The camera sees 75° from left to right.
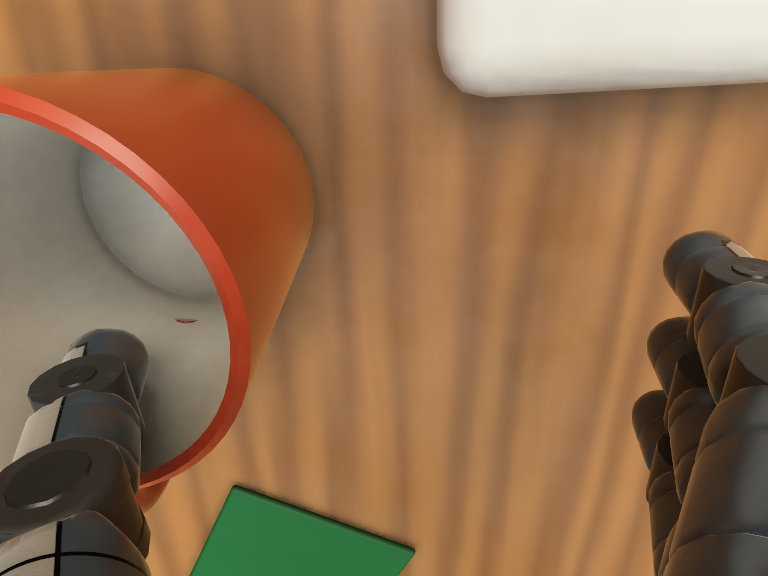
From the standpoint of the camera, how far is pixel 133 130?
8.8 cm

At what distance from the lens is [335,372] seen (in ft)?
0.706

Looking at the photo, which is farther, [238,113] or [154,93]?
[238,113]

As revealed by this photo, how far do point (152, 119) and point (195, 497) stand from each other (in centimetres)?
21.2

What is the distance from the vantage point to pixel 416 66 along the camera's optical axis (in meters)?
0.162

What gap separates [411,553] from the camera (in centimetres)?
25.8

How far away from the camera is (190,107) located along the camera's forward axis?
0.382 feet

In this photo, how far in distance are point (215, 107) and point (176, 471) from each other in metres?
0.088

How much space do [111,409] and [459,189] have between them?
0.127m

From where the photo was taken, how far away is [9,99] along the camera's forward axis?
0.078 metres

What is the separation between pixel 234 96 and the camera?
14.8 centimetres

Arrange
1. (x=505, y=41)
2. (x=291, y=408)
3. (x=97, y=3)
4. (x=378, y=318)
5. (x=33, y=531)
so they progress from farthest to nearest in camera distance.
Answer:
1. (x=291, y=408)
2. (x=378, y=318)
3. (x=97, y=3)
4. (x=505, y=41)
5. (x=33, y=531)

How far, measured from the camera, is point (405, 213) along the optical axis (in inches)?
7.23

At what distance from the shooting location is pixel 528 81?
140mm

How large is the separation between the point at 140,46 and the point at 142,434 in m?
0.122

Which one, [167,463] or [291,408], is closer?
[167,463]

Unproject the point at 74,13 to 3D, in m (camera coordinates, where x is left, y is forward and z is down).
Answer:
(0.098, 0.159, -0.087)

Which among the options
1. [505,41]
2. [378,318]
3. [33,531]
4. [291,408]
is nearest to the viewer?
[33,531]

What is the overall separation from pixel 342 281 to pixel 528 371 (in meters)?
0.087

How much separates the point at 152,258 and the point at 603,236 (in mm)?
168

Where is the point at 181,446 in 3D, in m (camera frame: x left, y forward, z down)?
(0.046, 0.114, 0.036)

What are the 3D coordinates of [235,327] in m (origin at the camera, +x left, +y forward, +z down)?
(0.028, 0.094, 0.007)

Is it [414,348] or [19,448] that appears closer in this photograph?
[19,448]
